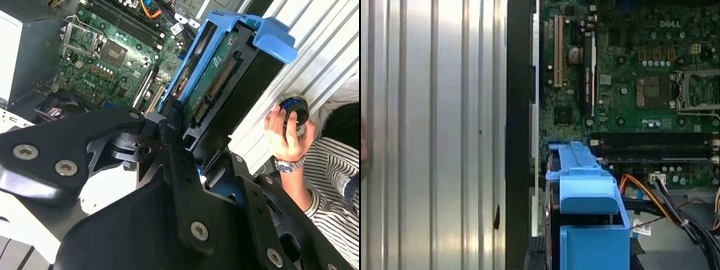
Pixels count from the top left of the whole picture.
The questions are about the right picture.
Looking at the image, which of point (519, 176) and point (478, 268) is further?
point (478, 268)

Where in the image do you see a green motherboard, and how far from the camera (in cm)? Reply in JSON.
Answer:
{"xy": [646, 75], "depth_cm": 47.1}

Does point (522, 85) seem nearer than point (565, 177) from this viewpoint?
No

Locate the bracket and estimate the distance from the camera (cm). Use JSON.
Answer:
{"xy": [587, 242], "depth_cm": 11.7}

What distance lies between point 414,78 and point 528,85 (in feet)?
0.771

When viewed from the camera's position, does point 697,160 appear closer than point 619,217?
No

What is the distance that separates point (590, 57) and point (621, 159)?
0.433 feet

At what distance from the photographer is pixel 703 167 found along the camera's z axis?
0.478 m

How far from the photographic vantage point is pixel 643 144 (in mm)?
469

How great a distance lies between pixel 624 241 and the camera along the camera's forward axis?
0.117 meters

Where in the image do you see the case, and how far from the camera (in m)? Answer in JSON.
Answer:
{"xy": [520, 61], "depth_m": 0.318}

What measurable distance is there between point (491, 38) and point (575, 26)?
0.109m

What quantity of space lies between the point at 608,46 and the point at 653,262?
10.98 inches

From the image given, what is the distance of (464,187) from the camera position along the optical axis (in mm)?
503

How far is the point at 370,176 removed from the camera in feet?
1.659

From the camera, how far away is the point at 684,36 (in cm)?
46.3

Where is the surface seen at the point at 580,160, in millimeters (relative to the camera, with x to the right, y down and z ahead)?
(16, 10, 156)

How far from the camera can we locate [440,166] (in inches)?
19.78

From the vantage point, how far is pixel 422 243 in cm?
50.8

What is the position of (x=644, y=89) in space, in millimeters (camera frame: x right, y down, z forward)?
(128, -56, 472)
